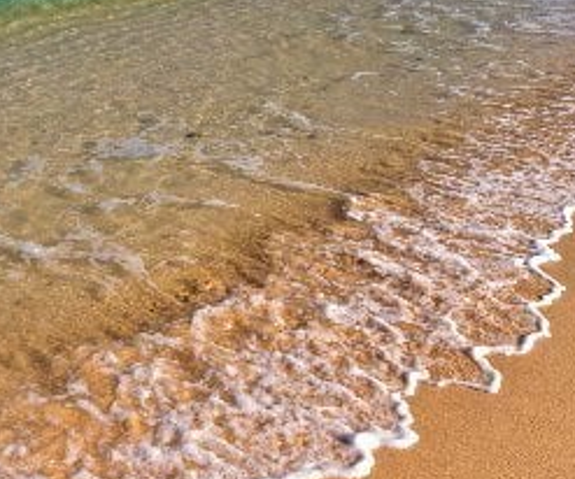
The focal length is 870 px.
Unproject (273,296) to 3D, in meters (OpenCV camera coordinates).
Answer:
(-0.08, 0.32, 5.05)

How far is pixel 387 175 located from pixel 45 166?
9.16 feet

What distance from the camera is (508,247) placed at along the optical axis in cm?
559

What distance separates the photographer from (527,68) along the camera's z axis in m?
9.91

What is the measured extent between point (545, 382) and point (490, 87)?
553 centimetres

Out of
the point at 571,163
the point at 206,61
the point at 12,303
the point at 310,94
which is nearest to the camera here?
the point at 12,303

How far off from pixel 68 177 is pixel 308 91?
122 inches

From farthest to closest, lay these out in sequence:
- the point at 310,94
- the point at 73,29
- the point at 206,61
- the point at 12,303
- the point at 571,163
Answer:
1. the point at 73,29
2. the point at 206,61
3. the point at 310,94
4. the point at 571,163
5. the point at 12,303

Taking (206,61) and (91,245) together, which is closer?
(91,245)

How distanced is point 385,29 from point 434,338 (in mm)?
8225

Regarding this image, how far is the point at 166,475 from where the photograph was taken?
3.64 meters

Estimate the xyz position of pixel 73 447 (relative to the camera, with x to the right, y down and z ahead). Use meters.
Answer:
(-0.92, 0.88, 3.79)

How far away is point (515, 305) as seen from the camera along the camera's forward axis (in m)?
4.90

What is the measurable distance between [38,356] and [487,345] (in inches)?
89.8

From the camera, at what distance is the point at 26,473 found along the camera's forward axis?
364 cm

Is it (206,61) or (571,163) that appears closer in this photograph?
(571,163)

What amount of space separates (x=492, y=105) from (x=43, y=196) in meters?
4.48

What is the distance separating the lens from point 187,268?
17.7ft

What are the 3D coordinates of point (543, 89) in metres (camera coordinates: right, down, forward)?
(2.66, -1.57, 9.12)

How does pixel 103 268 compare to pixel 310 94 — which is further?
pixel 310 94

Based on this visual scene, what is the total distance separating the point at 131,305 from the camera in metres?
4.96

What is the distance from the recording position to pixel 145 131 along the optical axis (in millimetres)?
7952

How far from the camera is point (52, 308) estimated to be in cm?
493
